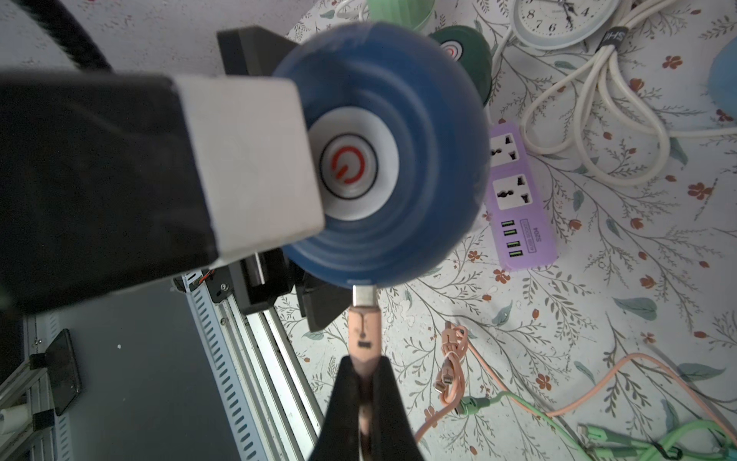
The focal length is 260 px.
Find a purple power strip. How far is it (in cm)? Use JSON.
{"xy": [520, 223], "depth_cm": 27.8}
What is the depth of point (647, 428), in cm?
23.5
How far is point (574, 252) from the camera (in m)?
0.282
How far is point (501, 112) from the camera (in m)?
0.340
